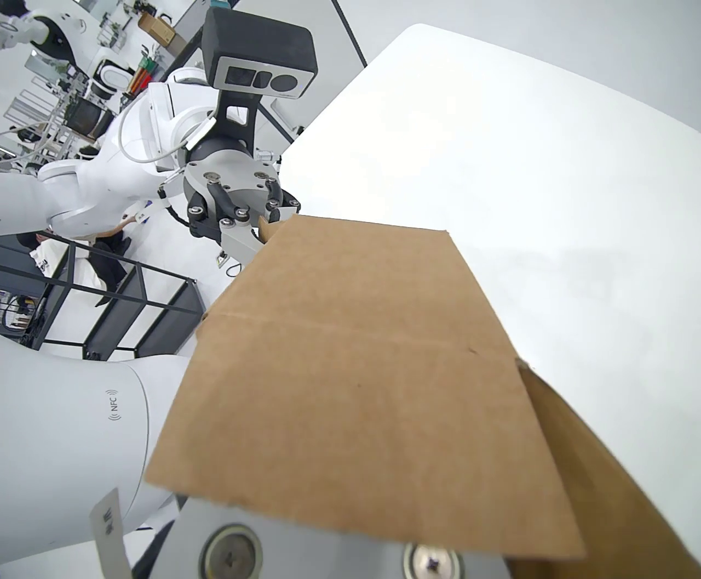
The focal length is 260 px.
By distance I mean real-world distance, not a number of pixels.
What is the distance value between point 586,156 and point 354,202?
36.8cm

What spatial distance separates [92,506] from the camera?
0.244 meters

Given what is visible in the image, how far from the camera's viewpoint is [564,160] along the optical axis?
0.347 meters

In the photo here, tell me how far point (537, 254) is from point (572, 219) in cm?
6.3

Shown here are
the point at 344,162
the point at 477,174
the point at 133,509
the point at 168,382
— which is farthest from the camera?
the point at 344,162

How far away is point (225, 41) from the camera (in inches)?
6.01

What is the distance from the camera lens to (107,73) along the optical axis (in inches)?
59.44

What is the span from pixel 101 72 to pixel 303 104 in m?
1.601

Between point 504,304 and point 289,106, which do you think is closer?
point 504,304

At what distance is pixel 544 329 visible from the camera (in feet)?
1.017

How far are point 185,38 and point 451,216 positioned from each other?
0.961 m

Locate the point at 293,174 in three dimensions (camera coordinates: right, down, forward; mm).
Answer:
(-119, -265, 656)

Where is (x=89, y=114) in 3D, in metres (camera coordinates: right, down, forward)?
(-2.634, -1.747, 2.571)

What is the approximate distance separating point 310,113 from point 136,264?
1334 mm

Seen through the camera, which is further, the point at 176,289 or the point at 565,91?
the point at 176,289

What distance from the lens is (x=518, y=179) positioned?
1.231ft

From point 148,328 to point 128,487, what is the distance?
1874 mm

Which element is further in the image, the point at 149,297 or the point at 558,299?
the point at 149,297

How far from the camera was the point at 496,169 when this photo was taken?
15.63 inches

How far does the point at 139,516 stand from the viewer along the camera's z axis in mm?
289

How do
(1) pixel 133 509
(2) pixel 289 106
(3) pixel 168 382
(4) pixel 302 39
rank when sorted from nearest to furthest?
(4) pixel 302 39
(1) pixel 133 509
(3) pixel 168 382
(2) pixel 289 106

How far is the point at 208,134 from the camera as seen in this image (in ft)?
0.753

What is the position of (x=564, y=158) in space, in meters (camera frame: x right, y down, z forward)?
(0.316, -0.172, 0.348)
